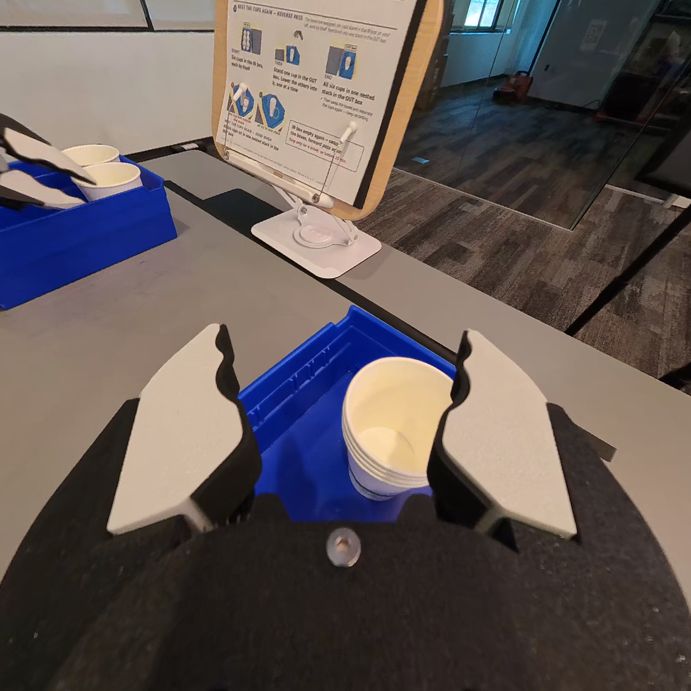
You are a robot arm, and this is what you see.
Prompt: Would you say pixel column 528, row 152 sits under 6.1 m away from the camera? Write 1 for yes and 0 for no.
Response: 1

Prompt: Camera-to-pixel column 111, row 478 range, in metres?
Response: 0.06 m.

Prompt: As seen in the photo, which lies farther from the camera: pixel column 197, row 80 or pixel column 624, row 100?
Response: Pixel column 624, row 100.

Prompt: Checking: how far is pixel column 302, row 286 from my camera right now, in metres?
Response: 0.48 m.

